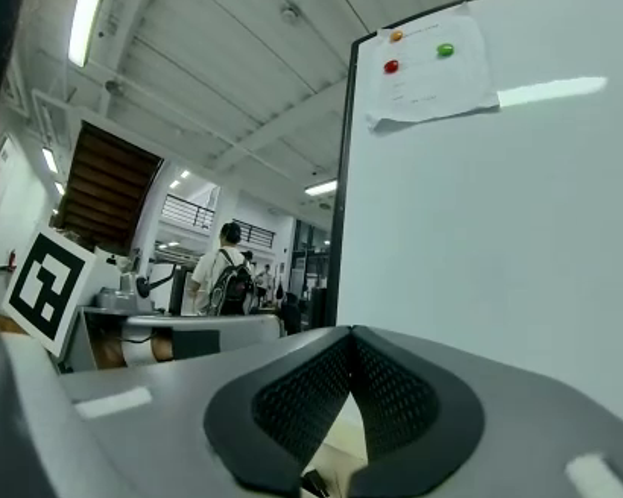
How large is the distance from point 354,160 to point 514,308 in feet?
0.933

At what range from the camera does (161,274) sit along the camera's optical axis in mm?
2910

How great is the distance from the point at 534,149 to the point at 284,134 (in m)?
2.203

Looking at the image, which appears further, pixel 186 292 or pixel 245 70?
pixel 186 292

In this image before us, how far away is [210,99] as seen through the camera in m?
1.920

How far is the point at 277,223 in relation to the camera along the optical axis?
3.877 metres

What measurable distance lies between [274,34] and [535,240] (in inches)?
75.39

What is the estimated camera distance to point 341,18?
41.49 inches

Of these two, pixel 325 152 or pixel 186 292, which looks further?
pixel 325 152

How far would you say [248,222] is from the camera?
3669 mm

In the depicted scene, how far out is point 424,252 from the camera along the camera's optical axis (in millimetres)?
234

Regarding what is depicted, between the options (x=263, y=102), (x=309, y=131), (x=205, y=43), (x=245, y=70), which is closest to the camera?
(x=205, y=43)

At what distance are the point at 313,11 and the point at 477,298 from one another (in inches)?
70.19

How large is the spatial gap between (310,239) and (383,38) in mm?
3343

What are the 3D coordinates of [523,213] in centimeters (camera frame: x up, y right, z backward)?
(3.1, 20.9, -16.6)

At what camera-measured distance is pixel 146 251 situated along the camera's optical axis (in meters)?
2.476

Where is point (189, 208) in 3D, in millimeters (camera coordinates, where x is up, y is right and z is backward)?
(601, -1974, -3548)

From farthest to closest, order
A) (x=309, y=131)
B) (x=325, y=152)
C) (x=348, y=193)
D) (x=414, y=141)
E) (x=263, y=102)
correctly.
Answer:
(x=325, y=152) → (x=309, y=131) → (x=263, y=102) → (x=348, y=193) → (x=414, y=141)

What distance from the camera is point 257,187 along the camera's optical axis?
130.48 inches

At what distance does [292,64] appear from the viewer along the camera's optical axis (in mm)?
1481

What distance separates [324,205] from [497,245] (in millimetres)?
3445

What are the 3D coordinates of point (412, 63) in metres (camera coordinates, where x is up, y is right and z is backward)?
(0.315, 0.159, -0.287)

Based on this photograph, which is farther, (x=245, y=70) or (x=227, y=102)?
(x=227, y=102)
